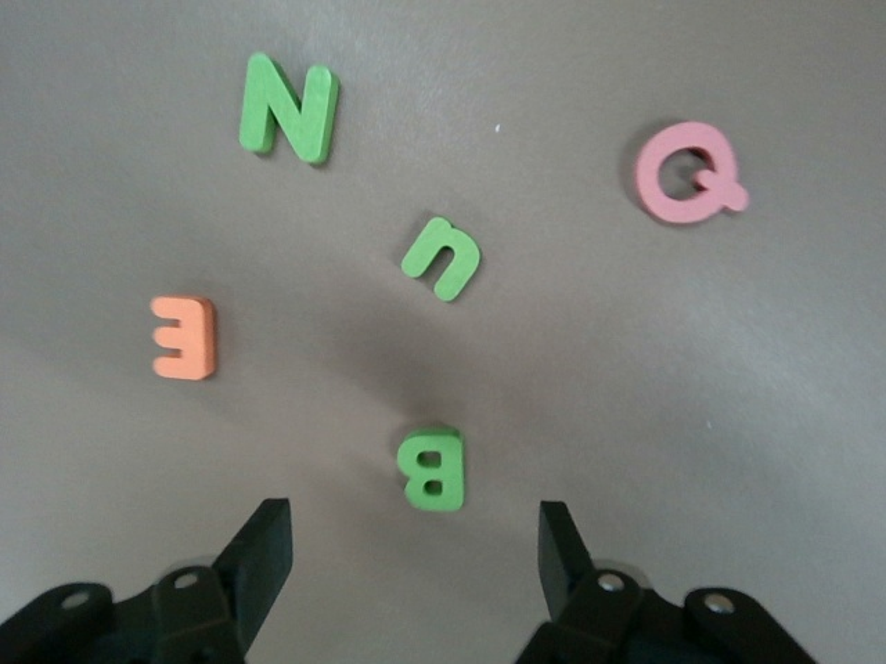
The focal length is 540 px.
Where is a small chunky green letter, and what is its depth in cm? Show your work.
Location: (432, 453)
Edges: (402, 470), (463, 470)
Size in pixels = 463 − 402 = 61 px
Actual size ≈ 2.4 cm
Distance = focal length × actual size / size in pixels = 540 × 2.4 / 61 = 21.2 cm
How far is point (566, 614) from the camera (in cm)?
9.7
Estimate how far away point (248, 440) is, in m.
0.22
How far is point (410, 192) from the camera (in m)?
0.19
